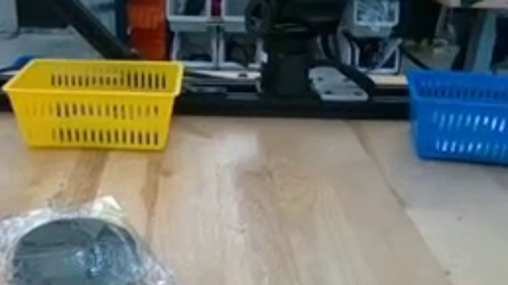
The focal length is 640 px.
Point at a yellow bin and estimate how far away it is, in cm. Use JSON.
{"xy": [89, 103], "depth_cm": 55.9}
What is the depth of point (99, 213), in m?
0.462
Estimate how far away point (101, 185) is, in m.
0.511
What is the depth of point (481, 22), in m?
2.241
